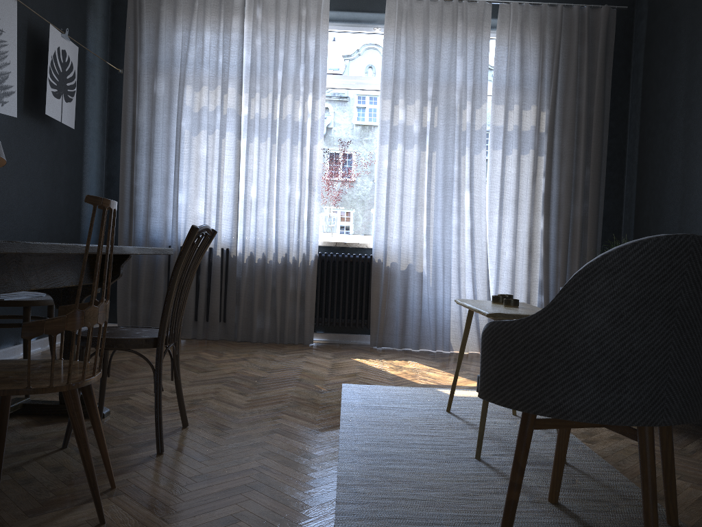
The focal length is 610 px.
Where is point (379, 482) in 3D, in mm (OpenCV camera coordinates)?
(91, 672, 1952)

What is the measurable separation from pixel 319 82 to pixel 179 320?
9.73ft

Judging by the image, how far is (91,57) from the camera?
4.67m

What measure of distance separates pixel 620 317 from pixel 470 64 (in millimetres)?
3875

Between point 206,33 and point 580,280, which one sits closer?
point 580,280

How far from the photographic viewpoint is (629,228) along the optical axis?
491 centimetres

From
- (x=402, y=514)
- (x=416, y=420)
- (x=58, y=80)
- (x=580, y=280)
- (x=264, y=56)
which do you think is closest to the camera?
(x=580, y=280)

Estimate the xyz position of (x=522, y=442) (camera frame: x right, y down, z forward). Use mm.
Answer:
(447, 441, 1588)

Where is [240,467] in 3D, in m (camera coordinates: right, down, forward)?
(-0.37, 0.65, 2.04)

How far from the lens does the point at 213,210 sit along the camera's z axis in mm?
4894

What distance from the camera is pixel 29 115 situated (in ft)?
12.5

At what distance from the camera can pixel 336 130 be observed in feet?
17.1

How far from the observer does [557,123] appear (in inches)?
190

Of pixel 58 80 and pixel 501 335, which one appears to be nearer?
pixel 501 335

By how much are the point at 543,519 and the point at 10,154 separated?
3.50 meters

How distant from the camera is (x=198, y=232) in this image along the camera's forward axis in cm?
219

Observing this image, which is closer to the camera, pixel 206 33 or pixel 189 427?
pixel 189 427

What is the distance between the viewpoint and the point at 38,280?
2.05 metres

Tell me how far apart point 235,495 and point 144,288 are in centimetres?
338

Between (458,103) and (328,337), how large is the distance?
215 centimetres

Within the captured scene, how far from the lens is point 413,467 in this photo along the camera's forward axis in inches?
82.9

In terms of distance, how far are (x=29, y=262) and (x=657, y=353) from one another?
1.87 metres

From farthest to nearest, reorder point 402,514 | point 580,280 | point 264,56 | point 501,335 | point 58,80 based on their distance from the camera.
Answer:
point 264,56 → point 58,80 → point 402,514 → point 501,335 → point 580,280
